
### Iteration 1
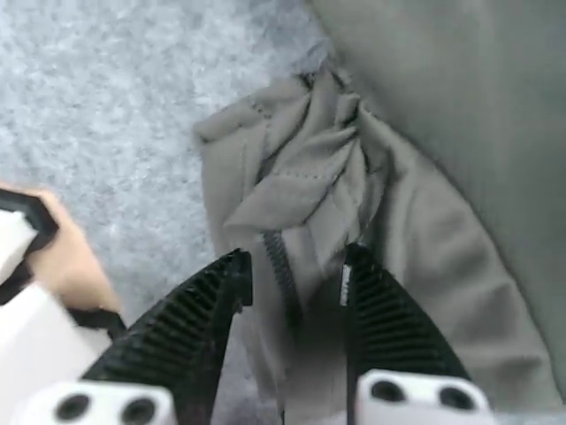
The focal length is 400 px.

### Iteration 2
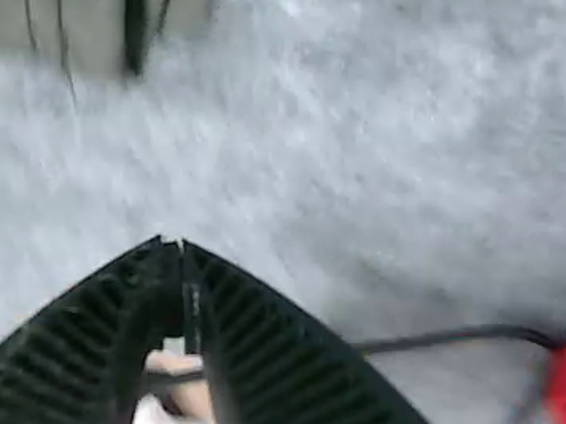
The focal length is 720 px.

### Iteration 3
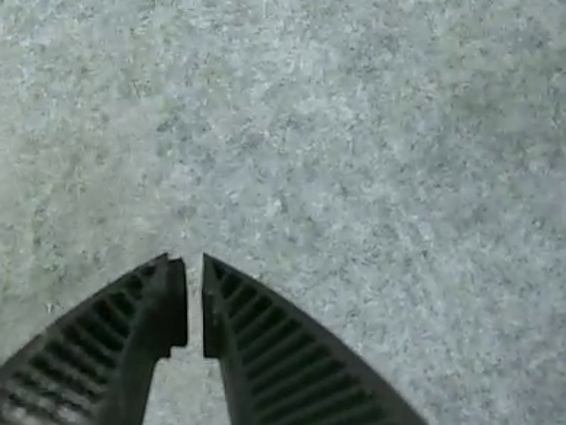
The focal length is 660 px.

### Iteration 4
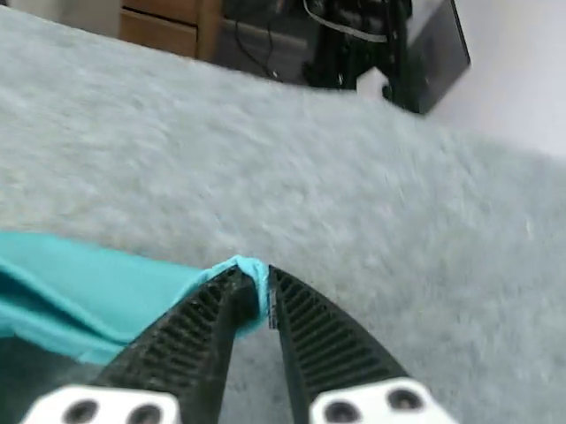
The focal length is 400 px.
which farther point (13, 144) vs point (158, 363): point (13, 144)
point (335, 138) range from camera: 21.5cm
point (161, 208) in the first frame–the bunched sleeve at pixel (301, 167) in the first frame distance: 5.0cm
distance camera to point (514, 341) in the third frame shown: 25.7cm
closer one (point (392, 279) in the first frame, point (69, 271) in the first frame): point (392, 279) in the first frame
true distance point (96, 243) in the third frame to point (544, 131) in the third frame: 18.8cm
